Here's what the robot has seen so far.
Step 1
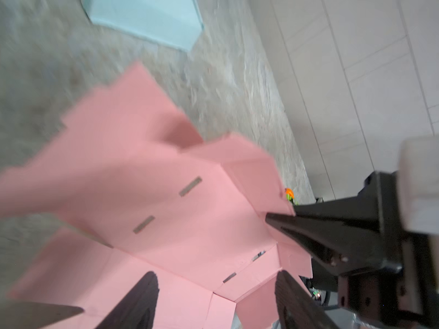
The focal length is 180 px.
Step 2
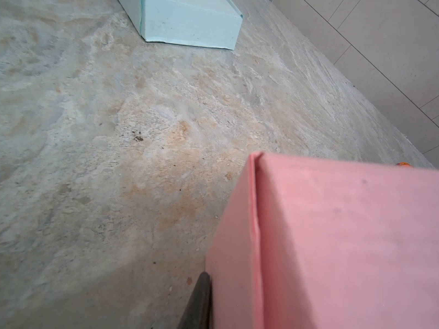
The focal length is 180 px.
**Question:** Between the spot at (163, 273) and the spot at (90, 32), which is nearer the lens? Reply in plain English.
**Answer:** Comparing the spot at (90, 32) and the spot at (163, 273), the smaller distance from the camera belongs to the spot at (163, 273).

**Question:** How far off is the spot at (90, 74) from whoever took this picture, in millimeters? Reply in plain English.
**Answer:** Along the camera's viewing axis, the spot at (90, 74) is 168 mm out.

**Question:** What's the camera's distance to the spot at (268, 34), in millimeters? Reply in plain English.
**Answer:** The camera depth at the spot at (268, 34) is 433 mm.

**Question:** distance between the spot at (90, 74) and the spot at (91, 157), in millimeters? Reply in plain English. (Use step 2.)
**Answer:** Between the spot at (90, 74) and the spot at (91, 157), the distance is 84 mm.

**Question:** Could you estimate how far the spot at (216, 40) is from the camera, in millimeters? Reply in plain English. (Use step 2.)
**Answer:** The spot at (216, 40) has a depth from the camera of 283 mm.

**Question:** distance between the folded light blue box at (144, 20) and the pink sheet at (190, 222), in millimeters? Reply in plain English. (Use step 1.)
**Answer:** The estimated distance from the pink sheet at (190, 222) to the folded light blue box at (144, 20) is 239 mm.

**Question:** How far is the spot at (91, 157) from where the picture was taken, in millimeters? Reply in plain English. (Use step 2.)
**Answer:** The spot at (91, 157) sits 130 mm from the camera.

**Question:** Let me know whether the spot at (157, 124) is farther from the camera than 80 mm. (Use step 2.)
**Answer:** yes

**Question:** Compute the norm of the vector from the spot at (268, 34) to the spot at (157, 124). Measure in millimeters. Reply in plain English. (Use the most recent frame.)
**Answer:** The direct distance between the spot at (268, 34) and the spot at (157, 124) works out to 392 mm.

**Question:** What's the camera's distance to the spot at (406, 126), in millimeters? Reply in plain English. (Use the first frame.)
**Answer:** The distance between the lens and the spot at (406, 126) is 512 mm.

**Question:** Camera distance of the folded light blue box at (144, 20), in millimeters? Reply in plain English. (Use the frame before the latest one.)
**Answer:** The folded light blue box at (144, 20) lies at roughly 236 mm from the camera.

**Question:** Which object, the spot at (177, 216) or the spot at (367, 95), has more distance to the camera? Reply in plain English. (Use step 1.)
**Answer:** Depth comparison of the spot at (177, 216) and the spot at (367, 95): the farther is the spot at (367, 95).

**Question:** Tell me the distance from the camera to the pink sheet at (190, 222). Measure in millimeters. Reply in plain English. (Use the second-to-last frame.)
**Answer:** The camera sees the pink sheet at (190, 222) at a depth of 151 mm.

